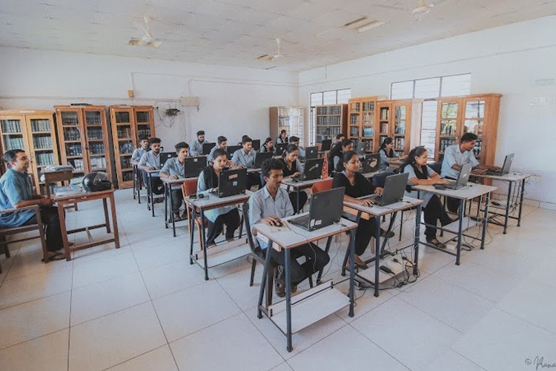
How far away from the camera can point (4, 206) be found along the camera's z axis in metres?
3.48

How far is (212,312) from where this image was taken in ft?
8.59

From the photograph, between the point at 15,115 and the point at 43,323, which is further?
the point at 15,115

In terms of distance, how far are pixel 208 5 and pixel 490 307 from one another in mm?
4790

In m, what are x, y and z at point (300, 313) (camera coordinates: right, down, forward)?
(0.17, 0.97, 2.35)

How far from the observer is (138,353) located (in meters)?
2.16

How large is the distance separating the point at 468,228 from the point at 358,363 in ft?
8.75

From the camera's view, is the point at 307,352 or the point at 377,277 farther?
the point at 377,277

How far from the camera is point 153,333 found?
7.75 ft

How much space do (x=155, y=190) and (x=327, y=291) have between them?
13.6 ft

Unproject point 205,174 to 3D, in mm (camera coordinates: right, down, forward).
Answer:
(-857, -127, 3680)

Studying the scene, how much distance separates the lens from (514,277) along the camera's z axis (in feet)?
10.2

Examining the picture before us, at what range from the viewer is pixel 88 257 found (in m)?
3.75

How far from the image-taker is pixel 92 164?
7.25m

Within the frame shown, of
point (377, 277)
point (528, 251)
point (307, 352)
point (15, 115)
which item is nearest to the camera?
point (307, 352)

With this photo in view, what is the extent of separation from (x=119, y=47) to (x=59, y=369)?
6.54 meters

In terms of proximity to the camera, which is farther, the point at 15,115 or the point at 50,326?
the point at 15,115

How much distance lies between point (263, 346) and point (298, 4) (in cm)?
425

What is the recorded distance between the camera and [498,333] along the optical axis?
89.7 inches

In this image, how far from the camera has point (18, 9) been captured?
4320mm

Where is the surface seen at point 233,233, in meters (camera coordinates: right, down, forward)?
(-0.55, 0.59, 3.80)

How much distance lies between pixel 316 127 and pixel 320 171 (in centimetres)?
524

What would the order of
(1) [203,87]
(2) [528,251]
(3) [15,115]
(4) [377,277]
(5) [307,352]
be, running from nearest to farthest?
(5) [307,352] → (4) [377,277] → (2) [528,251] → (3) [15,115] → (1) [203,87]
